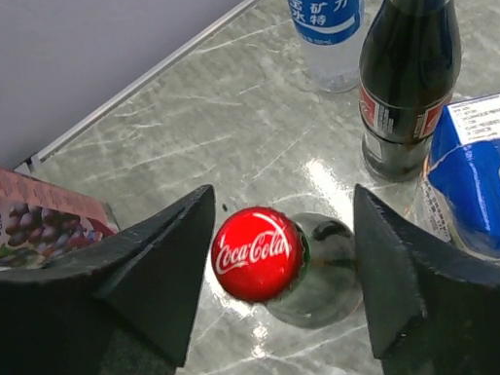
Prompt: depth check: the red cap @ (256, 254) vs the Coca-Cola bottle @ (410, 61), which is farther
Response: The Coca-Cola bottle is further away.

